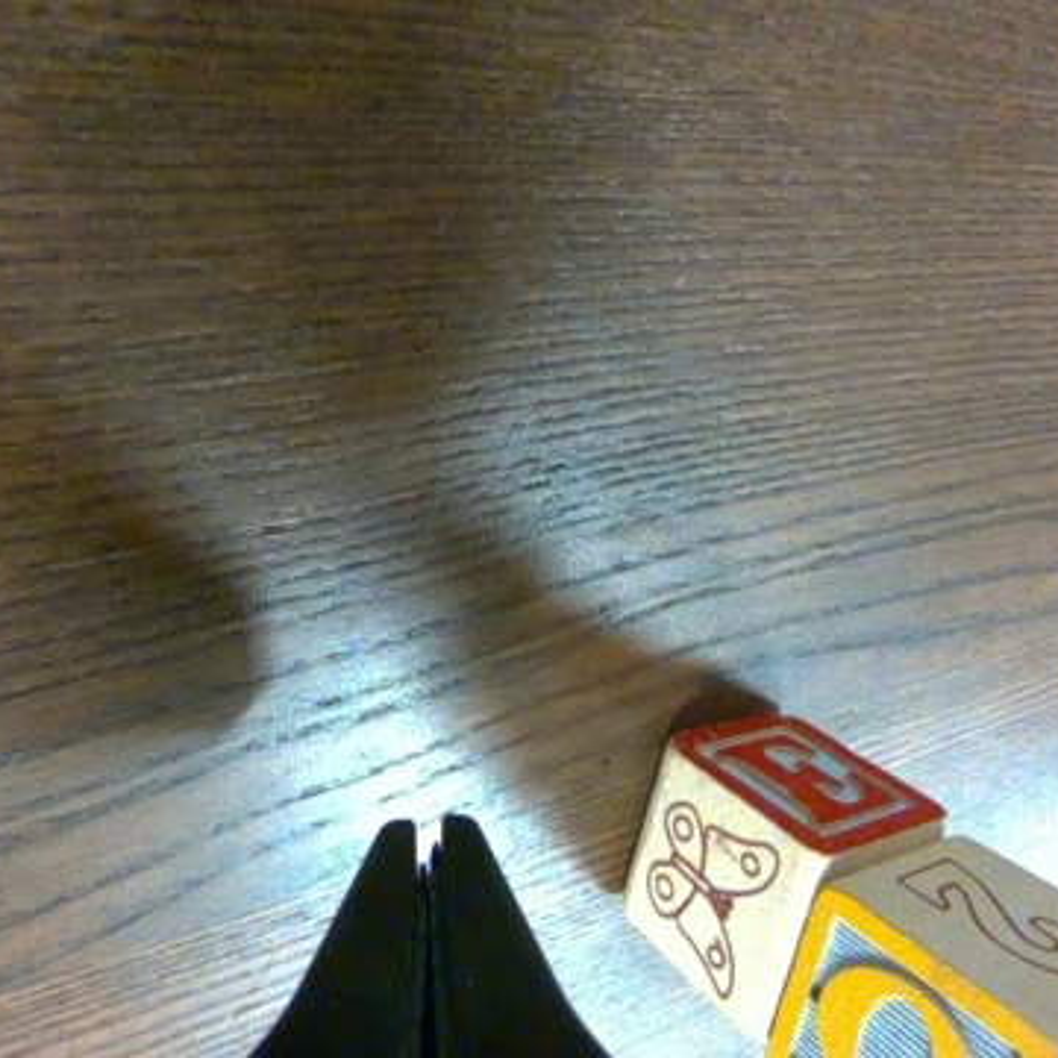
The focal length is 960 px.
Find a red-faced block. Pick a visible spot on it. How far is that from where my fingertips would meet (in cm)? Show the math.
Where the fingertips would meet: pixel (427, 869), depth ≈ 9.5 cm
Red-faced block: pixel (777, 812), depth ≈ 13.0 cm
Ahead = object depth - fingertip depth = 13.0 - 9.5 = 3.5 cm
Right of the fingertips ≈ 4.7 cm
Down from the fingertips ≈ 0.5 cm
Straight-line distance = √(ahead² + right² + down²) = √(3.5² + 4.7² + 0.5²) = 5.9 cm
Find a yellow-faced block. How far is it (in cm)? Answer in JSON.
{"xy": [959, 965], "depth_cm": 10.7}
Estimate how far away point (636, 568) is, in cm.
12.8
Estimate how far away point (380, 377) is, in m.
0.098
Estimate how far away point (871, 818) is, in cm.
13.1
